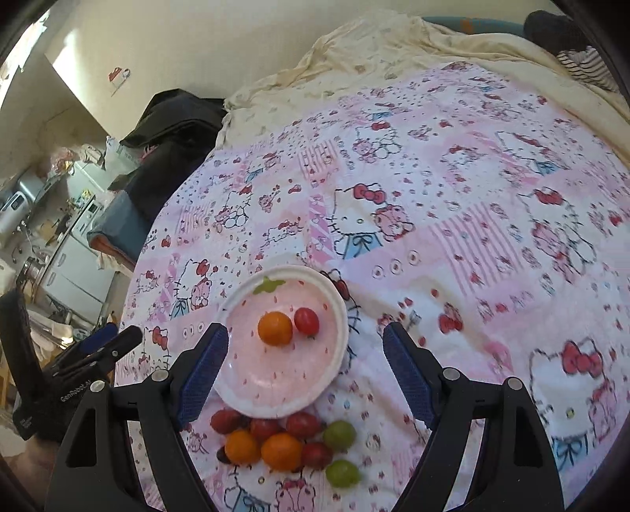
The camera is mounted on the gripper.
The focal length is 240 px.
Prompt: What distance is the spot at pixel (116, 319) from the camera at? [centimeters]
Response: Approximately 162.6 centimeters

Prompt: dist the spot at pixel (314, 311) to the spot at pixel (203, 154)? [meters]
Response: Approximately 1.038 meters

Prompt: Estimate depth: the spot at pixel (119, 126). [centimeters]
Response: Approximately 112.7 centimeters

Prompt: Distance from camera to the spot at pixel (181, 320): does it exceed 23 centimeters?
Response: Yes

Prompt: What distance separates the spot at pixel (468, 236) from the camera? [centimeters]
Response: Approximately 22.3 centimeters

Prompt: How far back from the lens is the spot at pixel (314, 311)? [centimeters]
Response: Approximately 29.4 centimeters

